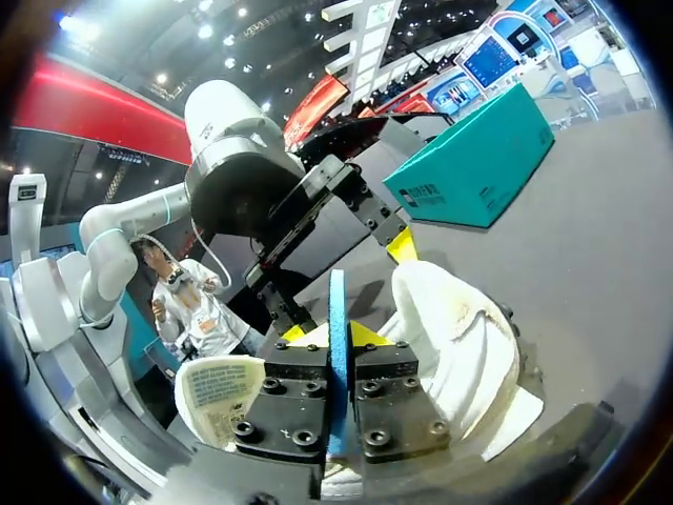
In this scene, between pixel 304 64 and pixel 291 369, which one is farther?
pixel 304 64

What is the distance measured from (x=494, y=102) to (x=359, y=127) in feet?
8.230

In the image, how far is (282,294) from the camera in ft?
0.579

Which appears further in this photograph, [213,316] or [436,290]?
[213,316]

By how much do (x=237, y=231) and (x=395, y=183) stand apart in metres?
0.438

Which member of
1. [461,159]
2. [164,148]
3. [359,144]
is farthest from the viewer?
[164,148]

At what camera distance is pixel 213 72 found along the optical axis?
11.441ft

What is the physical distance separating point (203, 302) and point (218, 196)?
1328 millimetres

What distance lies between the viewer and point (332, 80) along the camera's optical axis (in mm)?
5763

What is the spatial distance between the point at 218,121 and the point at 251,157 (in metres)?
0.113

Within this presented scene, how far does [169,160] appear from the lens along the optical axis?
4.185m

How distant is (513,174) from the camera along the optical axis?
26.7 centimetres

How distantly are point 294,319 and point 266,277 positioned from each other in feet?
0.143

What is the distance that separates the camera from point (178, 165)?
14.988 ft

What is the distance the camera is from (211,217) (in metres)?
0.130

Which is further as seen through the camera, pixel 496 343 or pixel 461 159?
pixel 461 159

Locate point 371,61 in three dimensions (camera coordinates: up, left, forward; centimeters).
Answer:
(601.8, -101.2, 556.5)

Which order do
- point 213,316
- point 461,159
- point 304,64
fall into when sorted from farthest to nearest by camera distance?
point 304,64
point 213,316
point 461,159

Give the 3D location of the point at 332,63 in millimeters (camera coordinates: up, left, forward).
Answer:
(5555, 262, 5287)

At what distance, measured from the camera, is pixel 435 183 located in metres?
0.336

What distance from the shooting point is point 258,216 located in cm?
16.0

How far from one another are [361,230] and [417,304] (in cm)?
253.0

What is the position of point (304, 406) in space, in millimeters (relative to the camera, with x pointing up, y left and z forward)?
(-51, 12, 55)
